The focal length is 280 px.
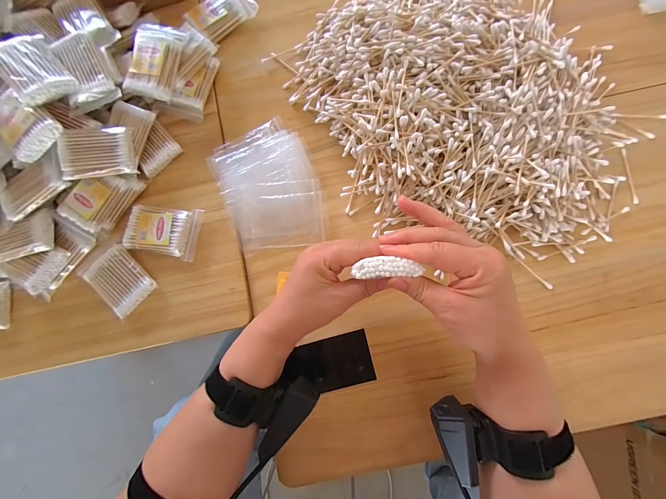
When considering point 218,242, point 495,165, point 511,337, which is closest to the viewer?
point 511,337

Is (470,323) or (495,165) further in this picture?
(495,165)

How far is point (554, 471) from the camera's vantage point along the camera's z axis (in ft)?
0.729

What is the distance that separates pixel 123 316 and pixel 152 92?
0.906ft

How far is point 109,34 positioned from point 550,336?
0.649 meters

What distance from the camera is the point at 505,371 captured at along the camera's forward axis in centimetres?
22.8

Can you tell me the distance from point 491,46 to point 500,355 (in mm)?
363

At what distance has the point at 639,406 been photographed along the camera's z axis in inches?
12.60

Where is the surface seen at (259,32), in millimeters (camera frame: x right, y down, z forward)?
(-103, -305, 396)

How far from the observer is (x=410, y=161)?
1.060 ft

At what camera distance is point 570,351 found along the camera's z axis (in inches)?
13.11

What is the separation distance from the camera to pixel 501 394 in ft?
0.784

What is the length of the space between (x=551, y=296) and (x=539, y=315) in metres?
0.028

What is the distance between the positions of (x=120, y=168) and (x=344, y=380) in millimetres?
363

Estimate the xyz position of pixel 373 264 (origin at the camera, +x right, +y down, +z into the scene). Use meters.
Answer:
(0.034, 0.012, 0.234)

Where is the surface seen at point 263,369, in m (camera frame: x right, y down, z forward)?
(-0.064, 0.110, 0.258)

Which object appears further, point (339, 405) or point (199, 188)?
point (199, 188)

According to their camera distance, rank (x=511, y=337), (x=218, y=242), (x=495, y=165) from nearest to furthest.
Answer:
(x=511, y=337) → (x=495, y=165) → (x=218, y=242)

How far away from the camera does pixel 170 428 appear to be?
0.846ft

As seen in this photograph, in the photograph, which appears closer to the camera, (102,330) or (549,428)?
(549,428)

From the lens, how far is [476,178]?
1.064 ft

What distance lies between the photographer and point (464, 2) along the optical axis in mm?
365

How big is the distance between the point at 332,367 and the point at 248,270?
160mm
